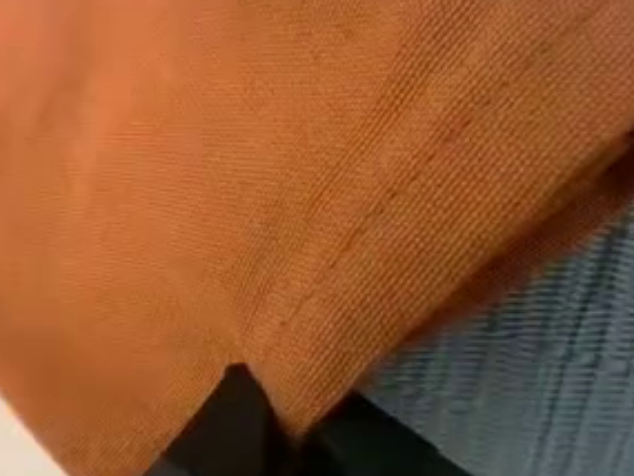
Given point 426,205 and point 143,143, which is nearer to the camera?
point 426,205

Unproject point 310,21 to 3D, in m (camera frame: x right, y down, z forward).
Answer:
(-0.001, -0.032, 0.108)

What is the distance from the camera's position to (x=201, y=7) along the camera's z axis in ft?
0.394

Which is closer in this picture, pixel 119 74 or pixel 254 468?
pixel 254 468

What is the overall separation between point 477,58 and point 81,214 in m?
0.076

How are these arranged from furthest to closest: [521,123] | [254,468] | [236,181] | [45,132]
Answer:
[45,132]
[236,181]
[521,123]
[254,468]

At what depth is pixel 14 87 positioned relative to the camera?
0.143 m

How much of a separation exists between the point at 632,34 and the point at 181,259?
7.0cm

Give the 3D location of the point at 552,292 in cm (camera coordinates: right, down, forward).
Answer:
(3.5, 0.8, 11.6)

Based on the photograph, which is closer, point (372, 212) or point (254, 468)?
point (254, 468)

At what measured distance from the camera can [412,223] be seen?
0.093 m

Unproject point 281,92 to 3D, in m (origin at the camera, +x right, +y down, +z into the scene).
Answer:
(-0.006, -0.022, 0.110)

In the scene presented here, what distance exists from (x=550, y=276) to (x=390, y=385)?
32mm

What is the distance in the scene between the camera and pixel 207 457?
7.1cm

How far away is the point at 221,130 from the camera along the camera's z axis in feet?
0.380

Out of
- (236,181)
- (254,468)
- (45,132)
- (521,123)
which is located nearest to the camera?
(254,468)

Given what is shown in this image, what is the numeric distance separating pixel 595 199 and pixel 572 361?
1.10 inches

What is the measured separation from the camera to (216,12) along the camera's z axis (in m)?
0.118

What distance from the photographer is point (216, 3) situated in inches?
4.65

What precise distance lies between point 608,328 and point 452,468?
0.167 feet

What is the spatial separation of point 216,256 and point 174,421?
29mm

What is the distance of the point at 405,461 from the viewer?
73 millimetres

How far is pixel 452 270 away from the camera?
92mm
